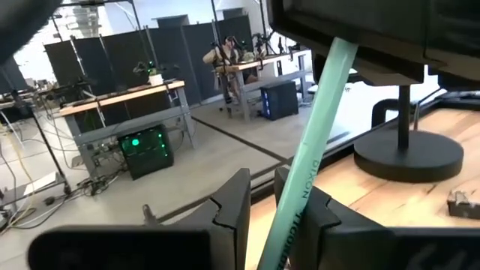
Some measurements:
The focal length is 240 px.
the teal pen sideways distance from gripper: 1.0 centimeters to the right
